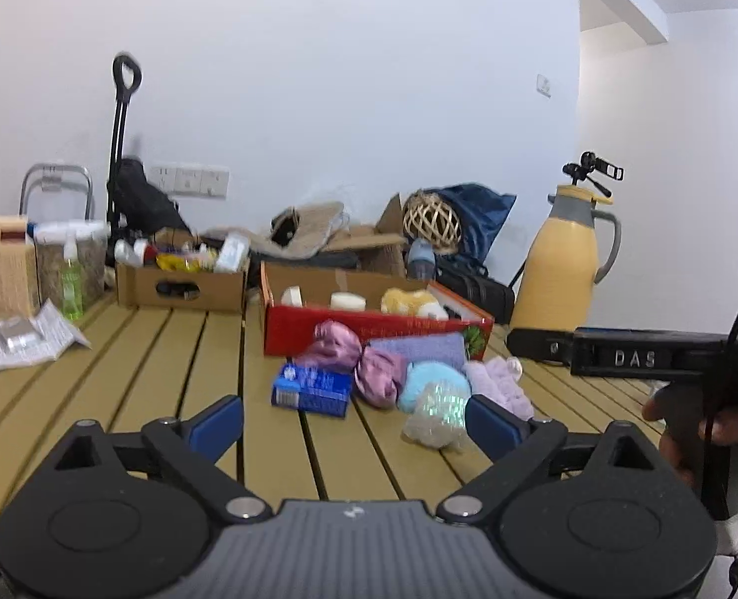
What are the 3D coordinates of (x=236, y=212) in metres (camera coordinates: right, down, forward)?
(-0.410, -0.274, 1.086)

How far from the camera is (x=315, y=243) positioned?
767 millimetres

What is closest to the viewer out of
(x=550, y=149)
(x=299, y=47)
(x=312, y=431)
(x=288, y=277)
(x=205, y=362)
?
(x=312, y=431)

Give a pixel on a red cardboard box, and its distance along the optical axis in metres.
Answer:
(374, 329), 0.470 metres

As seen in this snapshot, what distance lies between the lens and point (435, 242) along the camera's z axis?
44.68 inches

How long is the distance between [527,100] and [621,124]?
55.17 inches

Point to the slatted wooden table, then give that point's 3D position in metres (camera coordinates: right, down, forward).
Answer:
(161, 372), at (-0.225, 0.078, 0.352)

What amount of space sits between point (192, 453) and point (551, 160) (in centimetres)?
167.3

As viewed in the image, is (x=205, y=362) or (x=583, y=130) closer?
(x=205, y=362)

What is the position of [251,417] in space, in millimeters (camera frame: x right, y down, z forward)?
(-108, 109, 318)

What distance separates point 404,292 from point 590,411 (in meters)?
0.373

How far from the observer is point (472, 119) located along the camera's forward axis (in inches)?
48.33

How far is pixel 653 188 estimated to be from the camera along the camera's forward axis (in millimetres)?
1759

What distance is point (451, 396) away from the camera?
0.327m

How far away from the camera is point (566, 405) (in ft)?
1.456

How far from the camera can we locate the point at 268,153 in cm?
106.1

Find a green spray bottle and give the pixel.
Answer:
(71, 282)

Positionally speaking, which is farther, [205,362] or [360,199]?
[360,199]

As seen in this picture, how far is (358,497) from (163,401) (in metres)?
0.203

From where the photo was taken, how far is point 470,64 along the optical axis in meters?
1.161
